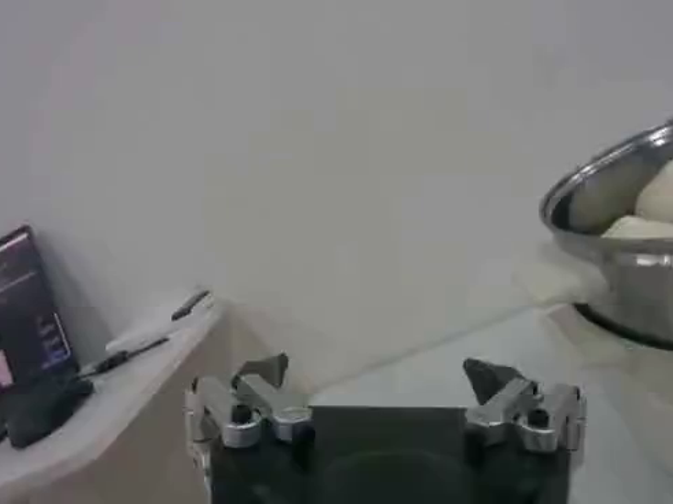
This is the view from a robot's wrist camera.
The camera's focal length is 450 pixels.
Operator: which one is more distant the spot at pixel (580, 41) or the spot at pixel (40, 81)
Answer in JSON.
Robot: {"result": "spot at pixel (40, 81)"}
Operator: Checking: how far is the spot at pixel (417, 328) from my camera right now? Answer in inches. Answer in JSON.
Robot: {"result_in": 27.9}
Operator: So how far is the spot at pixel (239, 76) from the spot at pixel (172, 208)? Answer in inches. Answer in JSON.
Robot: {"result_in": 9.1}
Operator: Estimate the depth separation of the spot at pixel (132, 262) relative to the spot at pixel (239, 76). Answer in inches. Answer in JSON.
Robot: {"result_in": 4.6}
